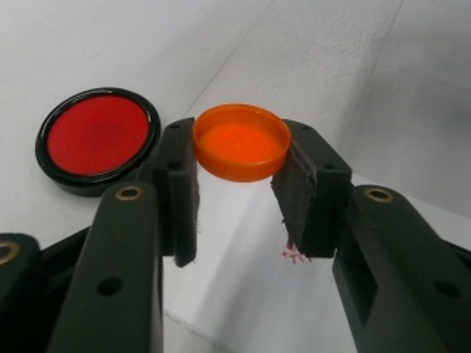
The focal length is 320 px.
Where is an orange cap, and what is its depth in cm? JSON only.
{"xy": [242, 140], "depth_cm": 8.5}
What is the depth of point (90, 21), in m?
0.250
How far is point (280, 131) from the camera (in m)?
0.089
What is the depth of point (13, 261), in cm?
5.6
